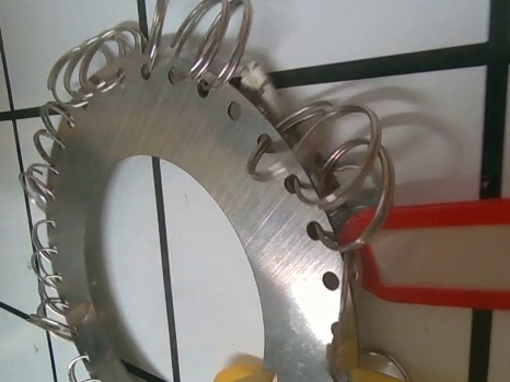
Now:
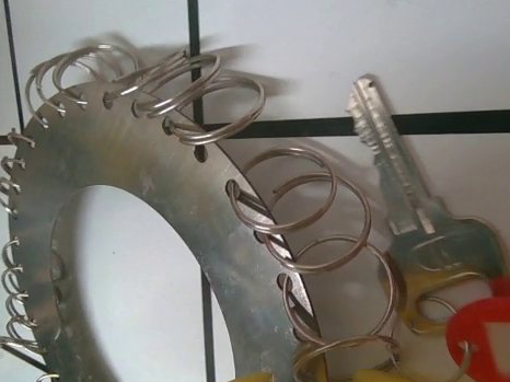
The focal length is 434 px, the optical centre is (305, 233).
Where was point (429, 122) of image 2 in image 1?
[320, 68]
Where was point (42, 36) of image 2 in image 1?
[23, 19]
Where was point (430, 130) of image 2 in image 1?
[321, 75]
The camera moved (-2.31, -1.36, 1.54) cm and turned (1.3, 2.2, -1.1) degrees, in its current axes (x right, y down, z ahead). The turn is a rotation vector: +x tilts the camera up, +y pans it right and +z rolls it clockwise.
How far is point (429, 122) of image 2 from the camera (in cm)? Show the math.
Match in image 1: (320, 68)
Lens distortion: small
Without the rotation = (320, 68) rotated by (-1.3, -2.2, 1.1) degrees = (306, 79)
Parallax in x = 306 - 429 = -123 px
Pixels from centre = 306 - 305 = 1 px
Depth = (focal length × move right - pixels from centre × move ahead) / parallax = (434 × (-2.31) - 1 × 1.54) / (-123) = (-1002.54 - 1.54) / (-123) = -1004.08 / (-123) = 8.2 cm
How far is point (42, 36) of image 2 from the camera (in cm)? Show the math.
Match in image 1: (23, 19)
Lens distortion: small
Without the rotation = (23, 19) rotated by (-1.3, -2.2, 1.1) degrees = (6, 20)
Parallax in x = 6 - 42 = -36 px
Pixels from centre = 6 - 305 = -299 px
Depth = (focal length × move right - pixels from centre × move ahead) / parallax = (434 × (-2.31) - (-299) × 1.54) / (-36) = (-1002.54 - (-460.46)) / (-36) = -542.08 / (-36) = 15.1 cm
